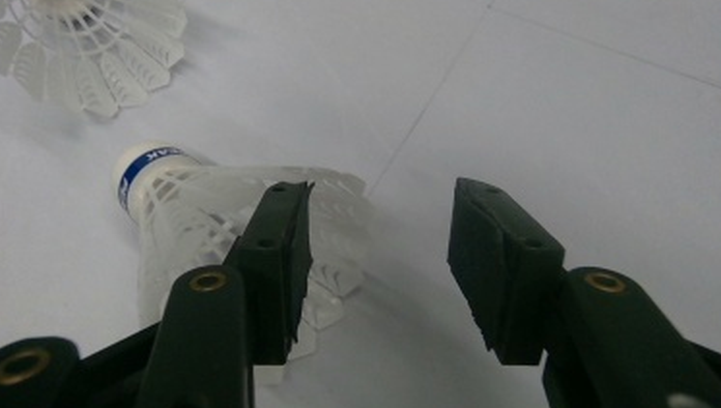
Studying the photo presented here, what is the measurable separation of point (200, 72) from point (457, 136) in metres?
0.103

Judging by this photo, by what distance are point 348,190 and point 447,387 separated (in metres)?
0.066

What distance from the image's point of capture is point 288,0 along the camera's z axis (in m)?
0.180

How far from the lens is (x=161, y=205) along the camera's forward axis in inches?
4.03

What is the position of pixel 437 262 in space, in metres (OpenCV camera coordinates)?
(0.024, 0.018, 0.130)

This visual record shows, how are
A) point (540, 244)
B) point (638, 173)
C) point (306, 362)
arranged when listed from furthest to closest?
point (638, 173)
point (306, 362)
point (540, 244)

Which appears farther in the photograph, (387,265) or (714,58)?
(714,58)

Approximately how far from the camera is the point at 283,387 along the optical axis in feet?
0.383

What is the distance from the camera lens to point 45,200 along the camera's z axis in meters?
0.144

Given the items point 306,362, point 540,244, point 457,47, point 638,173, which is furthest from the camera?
point 457,47

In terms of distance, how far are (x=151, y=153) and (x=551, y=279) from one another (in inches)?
4.41

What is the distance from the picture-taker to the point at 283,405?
0.115 meters

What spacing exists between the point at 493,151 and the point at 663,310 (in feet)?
0.222

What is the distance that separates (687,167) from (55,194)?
21.6 cm

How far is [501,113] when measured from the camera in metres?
0.153

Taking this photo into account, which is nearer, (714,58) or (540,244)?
(540,244)

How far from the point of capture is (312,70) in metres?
0.164

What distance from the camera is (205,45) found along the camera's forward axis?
0.171 metres

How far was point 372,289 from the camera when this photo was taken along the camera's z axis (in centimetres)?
12.8

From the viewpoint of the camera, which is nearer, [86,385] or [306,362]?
[86,385]

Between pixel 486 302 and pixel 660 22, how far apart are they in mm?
157

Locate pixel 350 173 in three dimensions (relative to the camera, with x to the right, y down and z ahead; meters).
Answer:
(-0.003, -0.011, 0.144)

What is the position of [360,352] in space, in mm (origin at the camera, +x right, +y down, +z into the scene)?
(0, 42, 120)
